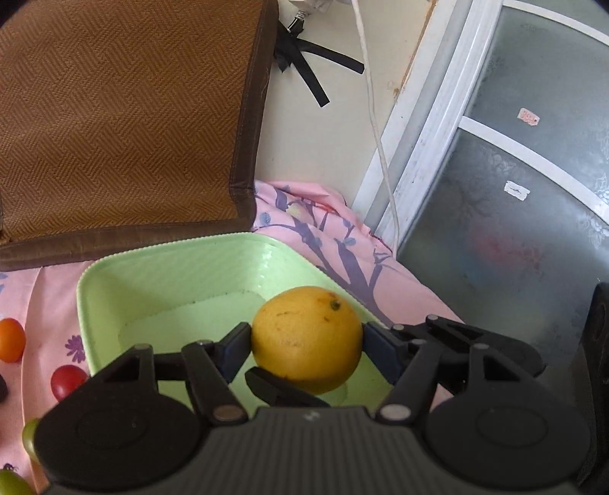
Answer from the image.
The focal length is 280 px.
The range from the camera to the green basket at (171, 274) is 7.7in.
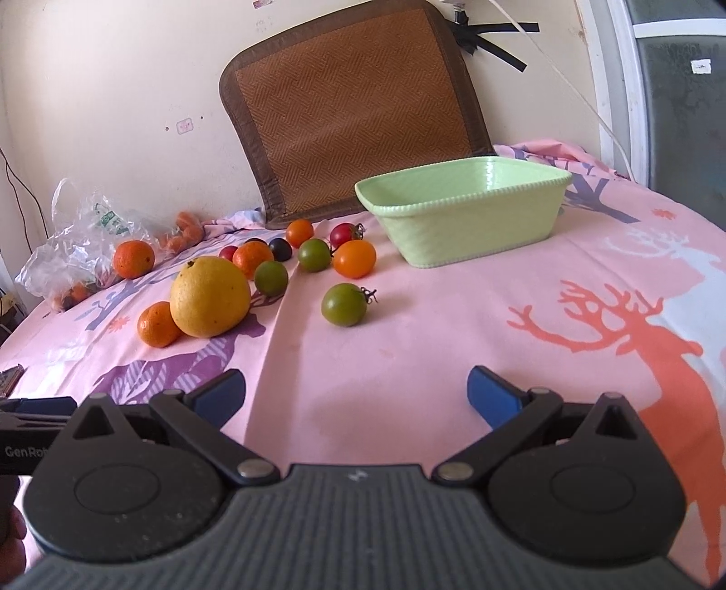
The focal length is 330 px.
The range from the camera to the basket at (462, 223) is 8.7in.
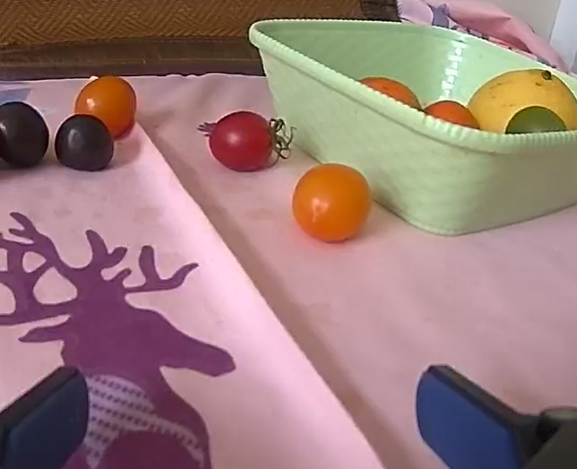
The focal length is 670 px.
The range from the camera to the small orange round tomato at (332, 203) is 9.9in.
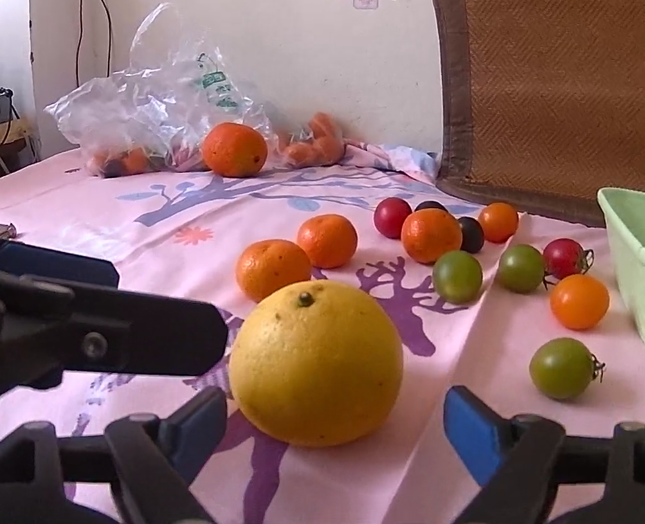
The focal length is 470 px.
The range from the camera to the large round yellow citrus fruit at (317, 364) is 5.2in.
